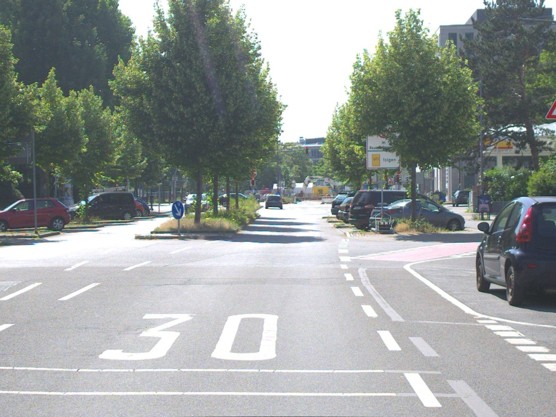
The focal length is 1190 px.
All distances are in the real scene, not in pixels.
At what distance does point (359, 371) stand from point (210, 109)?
32.5m

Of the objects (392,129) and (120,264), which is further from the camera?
(392,129)

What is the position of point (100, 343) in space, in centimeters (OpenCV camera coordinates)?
(-177, 134, 1187)

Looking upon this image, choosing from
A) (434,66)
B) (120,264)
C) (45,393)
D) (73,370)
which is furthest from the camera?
(434,66)

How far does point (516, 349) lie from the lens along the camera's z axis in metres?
11.6

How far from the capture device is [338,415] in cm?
818

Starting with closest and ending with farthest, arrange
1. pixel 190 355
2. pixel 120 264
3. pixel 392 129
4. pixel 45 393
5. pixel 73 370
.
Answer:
pixel 45 393
pixel 73 370
pixel 190 355
pixel 120 264
pixel 392 129

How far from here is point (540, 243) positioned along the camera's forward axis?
51.3 feet

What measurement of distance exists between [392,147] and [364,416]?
1404 inches

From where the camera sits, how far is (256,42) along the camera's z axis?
4413 centimetres

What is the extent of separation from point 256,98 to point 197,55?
269 centimetres

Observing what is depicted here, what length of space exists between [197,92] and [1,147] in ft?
24.0

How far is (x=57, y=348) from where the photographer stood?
1154cm

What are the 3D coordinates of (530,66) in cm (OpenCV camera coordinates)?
(1650, -925, 7789)

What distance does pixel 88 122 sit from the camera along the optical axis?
55.2 metres

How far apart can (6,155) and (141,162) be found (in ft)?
109

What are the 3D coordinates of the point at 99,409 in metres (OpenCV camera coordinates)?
(-1.25, 1.40, 8.35)

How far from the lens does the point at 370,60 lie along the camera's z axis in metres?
44.0

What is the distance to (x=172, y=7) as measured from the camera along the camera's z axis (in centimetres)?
4422

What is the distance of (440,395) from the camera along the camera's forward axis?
29.3ft

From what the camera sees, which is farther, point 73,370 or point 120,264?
point 120,264

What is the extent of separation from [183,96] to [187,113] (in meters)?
1.04
